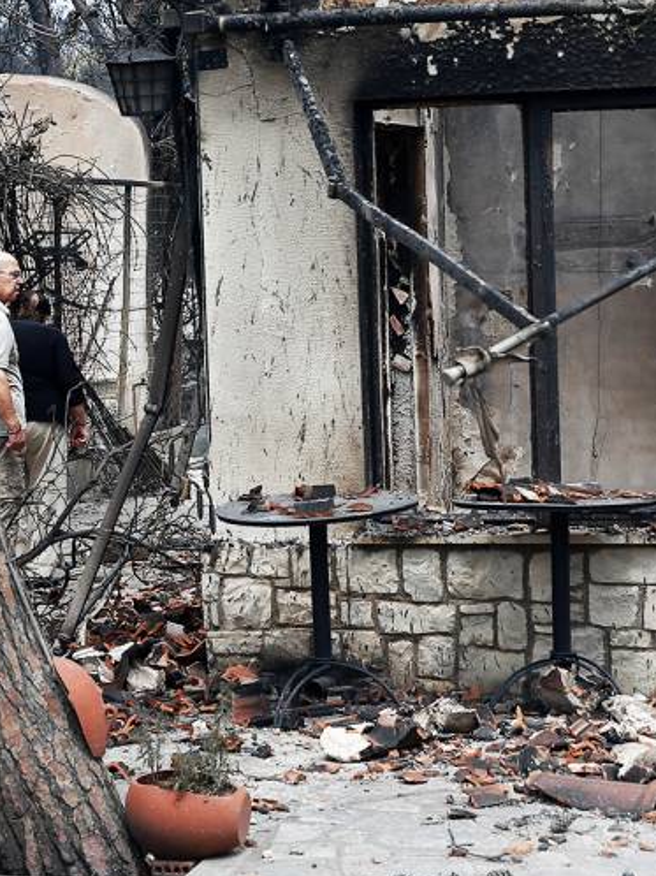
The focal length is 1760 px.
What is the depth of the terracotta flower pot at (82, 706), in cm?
612.5
